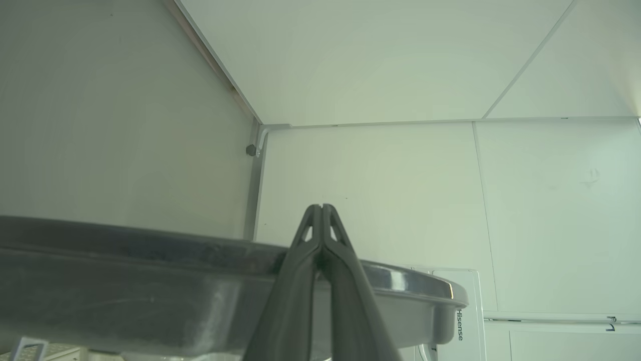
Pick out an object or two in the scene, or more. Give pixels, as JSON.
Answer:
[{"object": "door", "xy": [127, 134]}]

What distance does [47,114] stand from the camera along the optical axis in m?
0.47

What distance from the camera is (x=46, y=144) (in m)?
0.47

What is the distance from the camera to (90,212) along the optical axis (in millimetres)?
549
